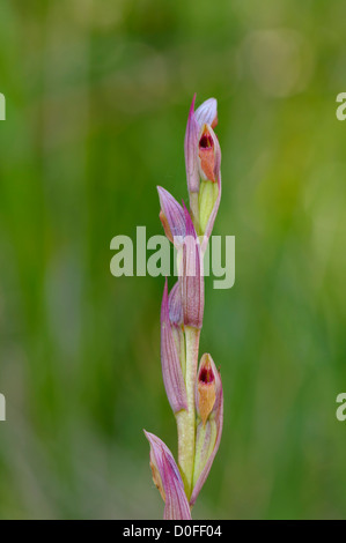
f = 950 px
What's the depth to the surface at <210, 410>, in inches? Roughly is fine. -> 9 inches
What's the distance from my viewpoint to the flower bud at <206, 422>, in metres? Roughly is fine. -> 0.22 metres
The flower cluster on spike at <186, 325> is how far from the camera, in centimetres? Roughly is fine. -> 22 centimetres
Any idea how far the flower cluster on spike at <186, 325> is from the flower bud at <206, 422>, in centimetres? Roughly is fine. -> 2 centimetres
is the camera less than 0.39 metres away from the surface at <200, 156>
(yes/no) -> Yes
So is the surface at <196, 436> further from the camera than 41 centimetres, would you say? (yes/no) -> No
